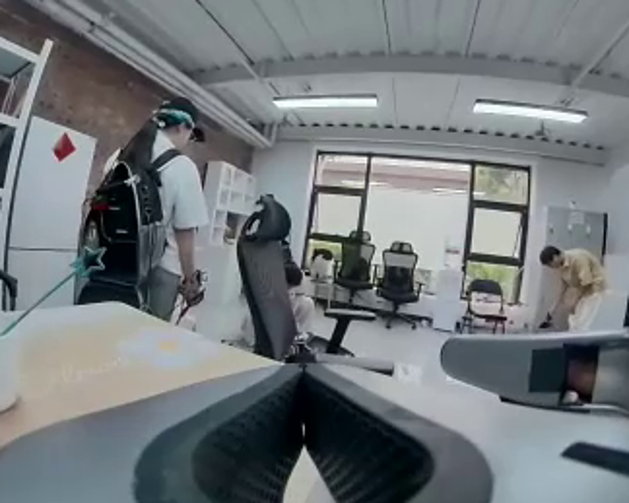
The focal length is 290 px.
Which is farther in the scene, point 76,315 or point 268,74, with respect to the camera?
point 268,74

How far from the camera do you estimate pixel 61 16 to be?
1.373 metres

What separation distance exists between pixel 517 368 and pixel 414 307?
418.9cm

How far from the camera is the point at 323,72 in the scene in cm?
259.6

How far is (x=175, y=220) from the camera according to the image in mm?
1114

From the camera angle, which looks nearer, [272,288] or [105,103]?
[272,288]

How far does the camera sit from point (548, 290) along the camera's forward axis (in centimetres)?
335.1

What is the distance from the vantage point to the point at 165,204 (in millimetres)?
1055

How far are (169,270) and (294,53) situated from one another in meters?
2.568

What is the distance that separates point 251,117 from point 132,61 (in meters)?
2.348

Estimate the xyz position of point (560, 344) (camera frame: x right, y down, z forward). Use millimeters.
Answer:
(102, 41, 102)

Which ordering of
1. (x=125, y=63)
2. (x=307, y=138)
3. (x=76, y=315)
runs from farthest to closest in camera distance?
(x=307, y=138) > (x=125, y=63) > (x=76, y=315)

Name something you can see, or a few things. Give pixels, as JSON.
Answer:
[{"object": "star stick", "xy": [45, 294]}]

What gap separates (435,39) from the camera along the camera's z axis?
2.077 meters

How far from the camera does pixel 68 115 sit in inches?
73.31

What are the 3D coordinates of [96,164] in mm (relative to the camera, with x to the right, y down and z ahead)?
(-2008, -775, 2223)

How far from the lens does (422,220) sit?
4.211 m

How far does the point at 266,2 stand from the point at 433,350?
366.7 centimetres
